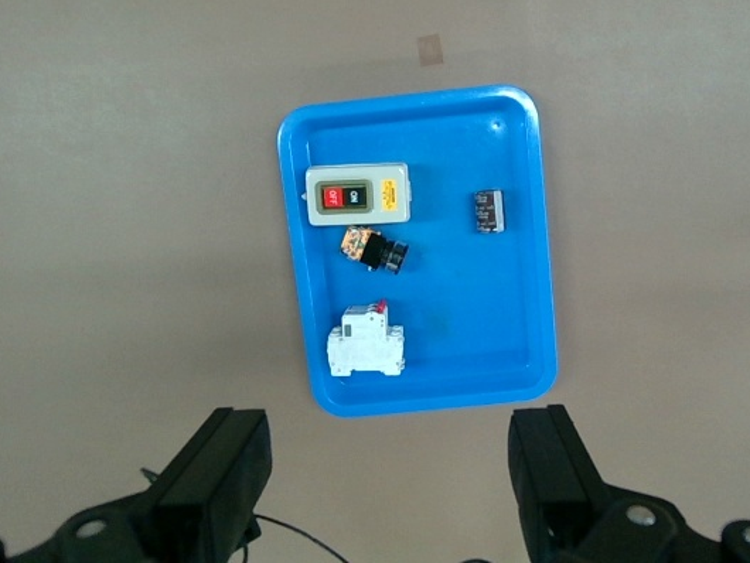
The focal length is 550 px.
Estimate depth: the blue tray at (469,294).
(A) 14.8 cm
(B) 59.6 cm
(C) 29.7 cm
(D) 7.4 cm
(B) 59.6 cm
What's the blue tray at (469,294)'s width?
(A) 6.7 cm
(B) 13.2 cm
(C) 25.9 cm
(C) 25.9 cm
